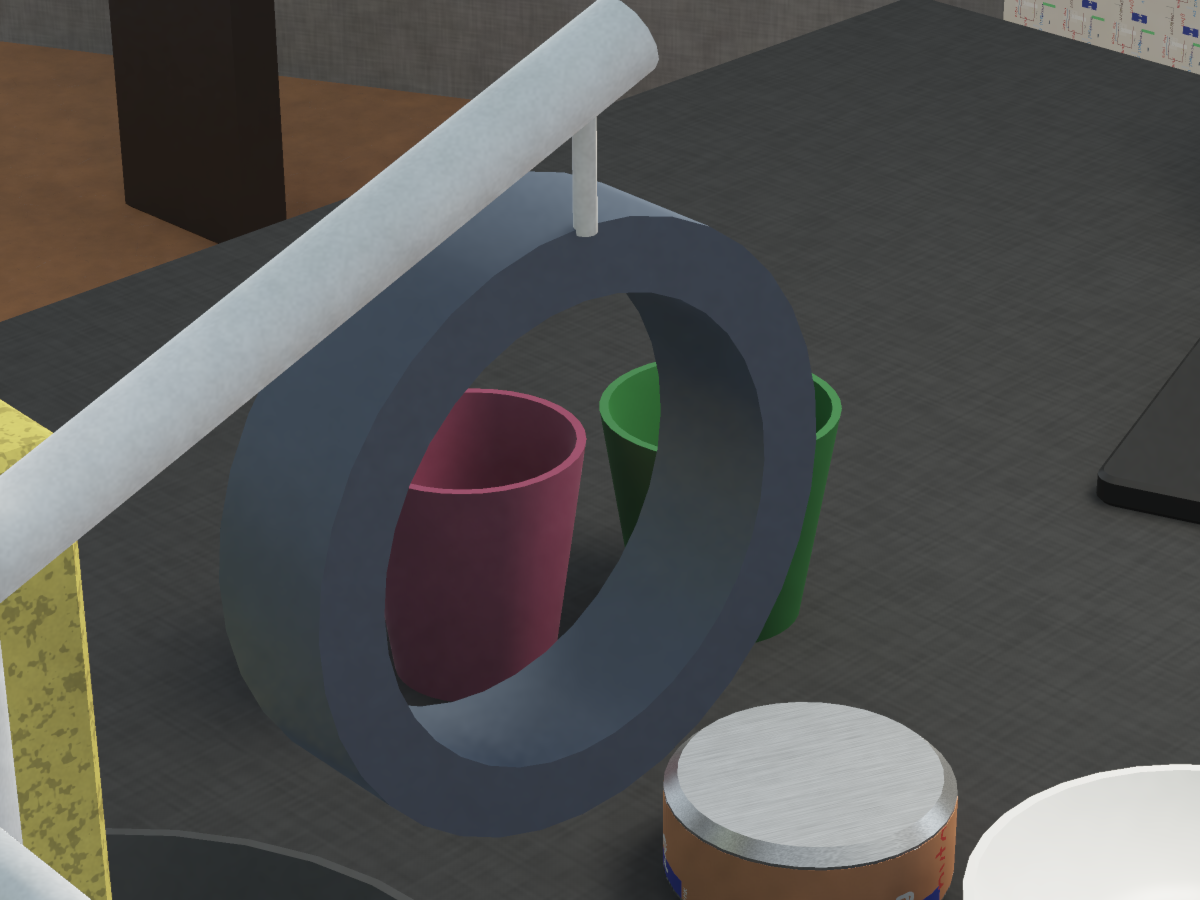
[request] How far back from the lens is the cup at (484, 544) in centimeters?
[reply] 93.7
[request] How much farther off is the surface at (826, 649) than the can at (808, 808) in centimeters?
[reply] 14.8
[request] Is the surface at (132, 426) nearer the camera than the surface at (111, 602), or is it the reverse?
[reply] surface at (132, 426)
